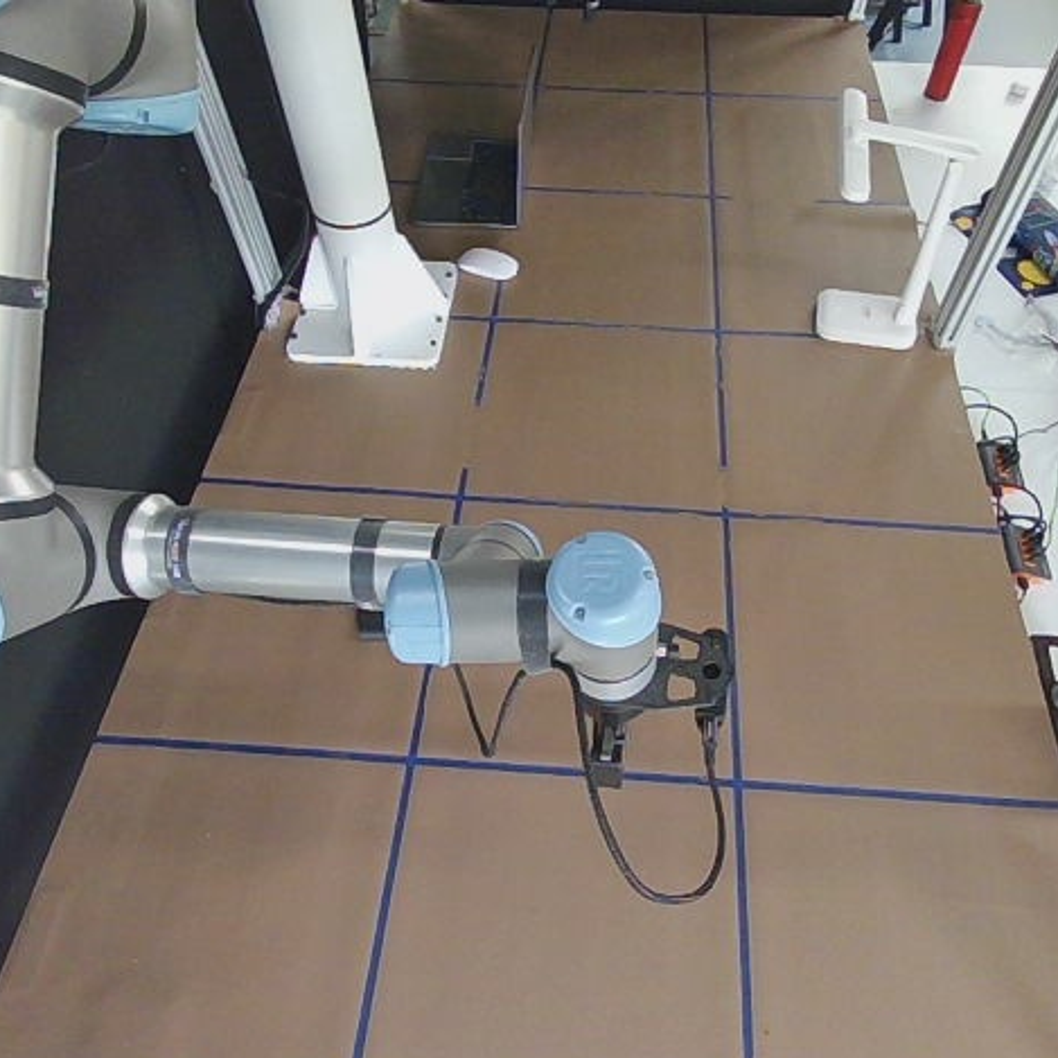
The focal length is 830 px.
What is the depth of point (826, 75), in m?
1.988
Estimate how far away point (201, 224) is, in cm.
139.0
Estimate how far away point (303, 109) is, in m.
1.125
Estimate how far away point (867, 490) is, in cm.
126.6
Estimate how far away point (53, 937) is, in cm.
91.2
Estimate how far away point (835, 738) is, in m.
1.042
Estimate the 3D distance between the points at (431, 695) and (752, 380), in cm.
74.6
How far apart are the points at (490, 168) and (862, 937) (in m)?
1.538
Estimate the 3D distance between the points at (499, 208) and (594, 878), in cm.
126.4
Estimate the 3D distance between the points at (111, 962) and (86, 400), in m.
0.690
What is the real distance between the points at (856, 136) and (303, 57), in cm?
76.4
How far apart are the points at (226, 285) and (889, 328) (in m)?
1.170
